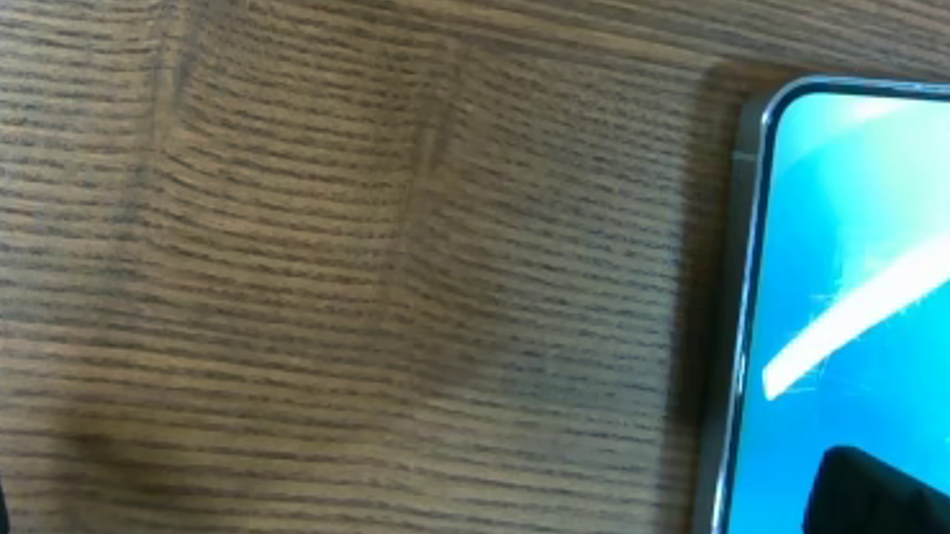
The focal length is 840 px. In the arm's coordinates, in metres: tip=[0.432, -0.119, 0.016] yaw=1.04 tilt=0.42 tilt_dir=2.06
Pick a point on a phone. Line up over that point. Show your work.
Phone: at (930, 196)
Where the gripper would land: (365, 410)
Offset right in the image ≈ 0.089 m
Offset up in the image ≈ 0.032 m
Image right, in the arm's axes = (cos(yaw), sin(yaw)) = (cos(1.04), sin(1.04)) = (0.506, 0.862)
Image up, in the arm's axes = (-sin(yaw), cos(yaw)) = (-0.862, 0.506)
Move = offset right × image right + offset up × image up = 0.089 × (0.506, 0.862) + 0.032 × (-0.862, 0.506) = (0.017, 0.093) m
New position = tip + move = (0.432, -0.119) + (0.017, 0.093) = (0.449, -0.026) m
Length of the move = √(0.017² + 0.093²) = 0.095 m
Lined up before moving (within 0.02 m)? 0.095 ≥ 0.02, so no
